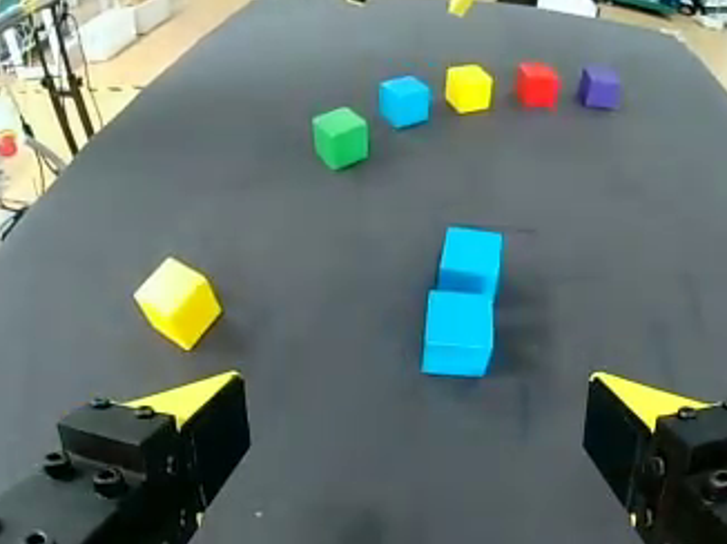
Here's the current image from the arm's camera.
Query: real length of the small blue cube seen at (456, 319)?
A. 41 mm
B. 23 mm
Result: A
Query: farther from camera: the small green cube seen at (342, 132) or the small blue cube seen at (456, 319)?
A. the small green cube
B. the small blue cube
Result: A
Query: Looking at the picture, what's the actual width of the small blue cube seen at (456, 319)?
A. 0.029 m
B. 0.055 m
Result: A
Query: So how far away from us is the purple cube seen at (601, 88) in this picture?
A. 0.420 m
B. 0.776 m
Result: A
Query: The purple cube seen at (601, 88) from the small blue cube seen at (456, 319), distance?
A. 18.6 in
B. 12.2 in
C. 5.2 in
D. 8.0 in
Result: B
